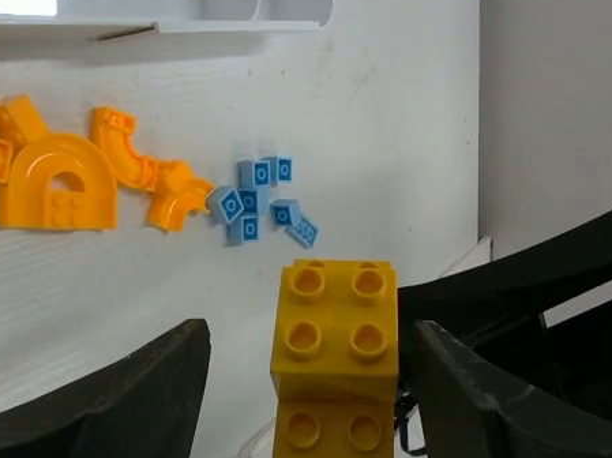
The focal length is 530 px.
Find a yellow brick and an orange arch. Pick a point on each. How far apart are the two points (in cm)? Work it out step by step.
Yellow brick: pixel (325, 440), depth ≈ 14.2 cm
Orange arch: pixel (27, 202), depth ≈ 20.8 cm
Gap in the image plane ≈ 13.9 cm
Depth gap = 20.8 - 14.2 = 6.6 cm
Total distance = √(gap in the image plane² + depth gap²) = √(13.9² + 6.6²) = 15.4 cm
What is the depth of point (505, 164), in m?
0.729
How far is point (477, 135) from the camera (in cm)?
73.2
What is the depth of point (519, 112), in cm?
69.7
